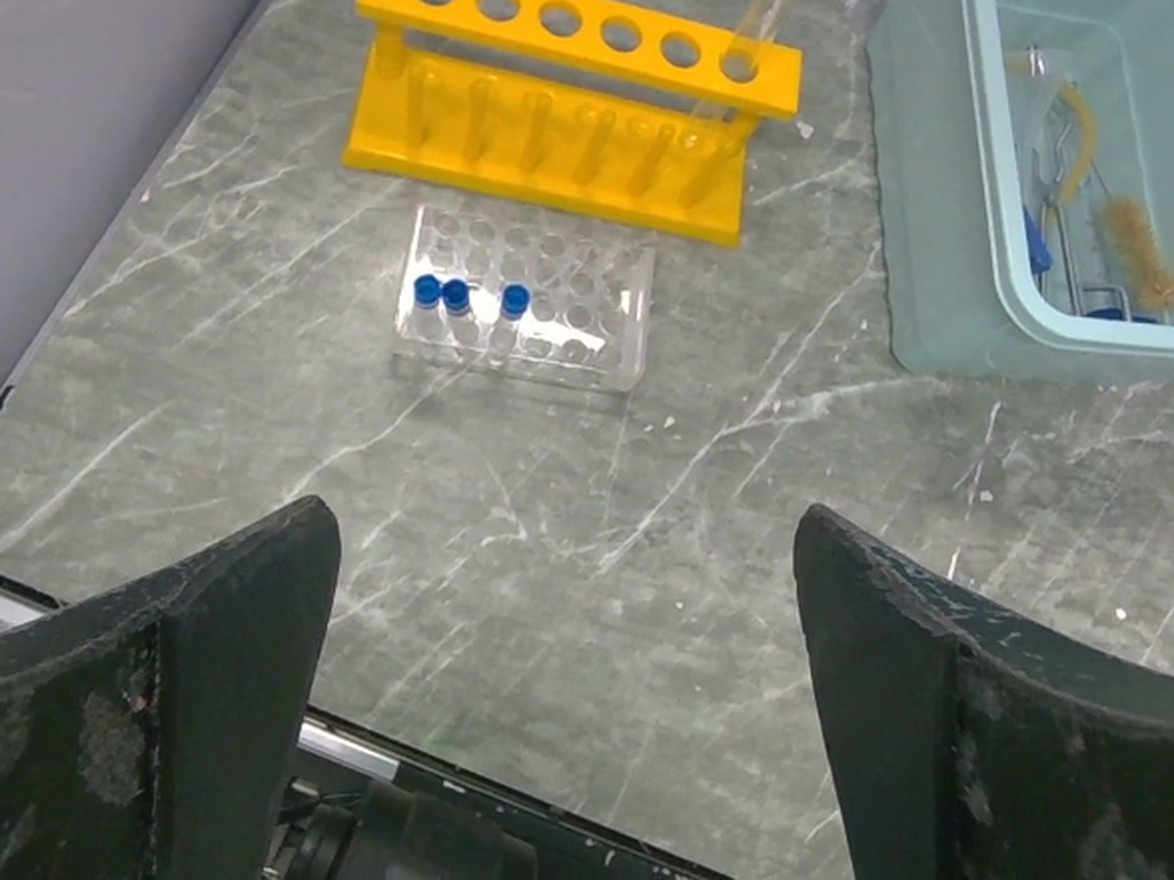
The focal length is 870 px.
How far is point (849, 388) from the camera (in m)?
0.524
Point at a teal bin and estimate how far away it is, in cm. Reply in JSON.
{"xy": [1159, 2], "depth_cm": 55.1}
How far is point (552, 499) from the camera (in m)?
0.468
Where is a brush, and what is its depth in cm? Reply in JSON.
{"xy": [1159, 286], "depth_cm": 52.3}
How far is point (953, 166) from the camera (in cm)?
45.3
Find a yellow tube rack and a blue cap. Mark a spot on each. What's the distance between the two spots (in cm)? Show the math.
Yellow tube rack: at (476, 126), depth ≈ 46.2 cm
Blue cap: at (518, 296), depth ≈ 40.0 cm
Offset across the image ≈ 10.3 cm
Depth offset = 46.2 - 40.0 = 6.2 cm
Distance = √(offset across the image² + depth offset²) = √(10.3² + 6.2²) = 12.0 cm
